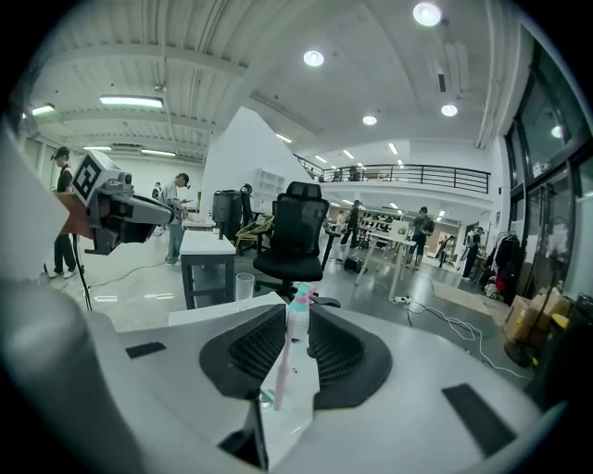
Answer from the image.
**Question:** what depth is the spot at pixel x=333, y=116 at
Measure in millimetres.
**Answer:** ~5036 millimetres

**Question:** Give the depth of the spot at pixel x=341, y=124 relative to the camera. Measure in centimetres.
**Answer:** ~539.5 centimetres

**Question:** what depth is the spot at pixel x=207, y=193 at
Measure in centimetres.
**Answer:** ~248.4 centimetres

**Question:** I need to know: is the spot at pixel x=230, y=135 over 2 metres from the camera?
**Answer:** yes

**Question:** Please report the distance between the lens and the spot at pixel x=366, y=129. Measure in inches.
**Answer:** ~199.0 inches

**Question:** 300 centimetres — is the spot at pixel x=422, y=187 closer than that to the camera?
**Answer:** no

